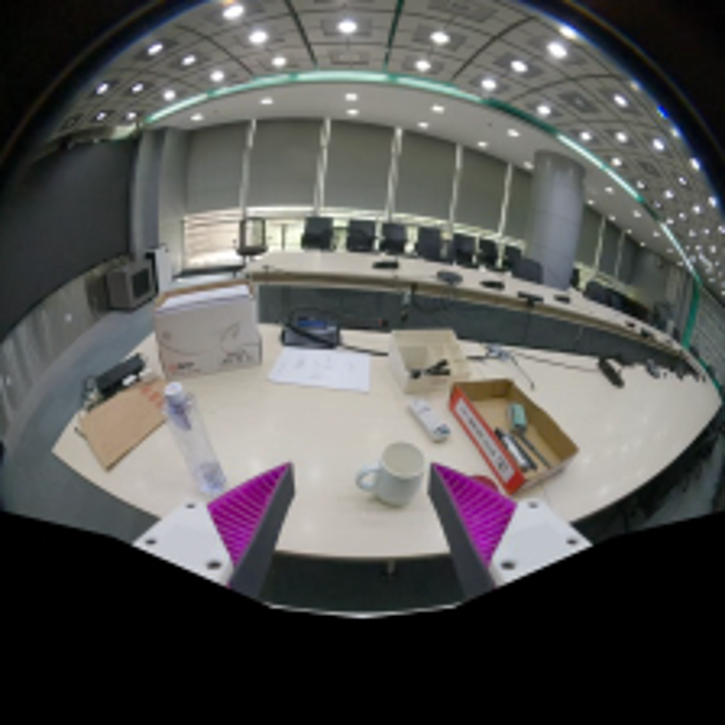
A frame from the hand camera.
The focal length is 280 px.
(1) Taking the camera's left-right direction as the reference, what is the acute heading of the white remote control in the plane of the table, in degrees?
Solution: 69
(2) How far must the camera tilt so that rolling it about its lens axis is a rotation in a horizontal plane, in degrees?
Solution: 59
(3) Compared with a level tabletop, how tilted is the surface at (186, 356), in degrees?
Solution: 89
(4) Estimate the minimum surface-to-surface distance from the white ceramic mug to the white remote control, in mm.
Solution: 141
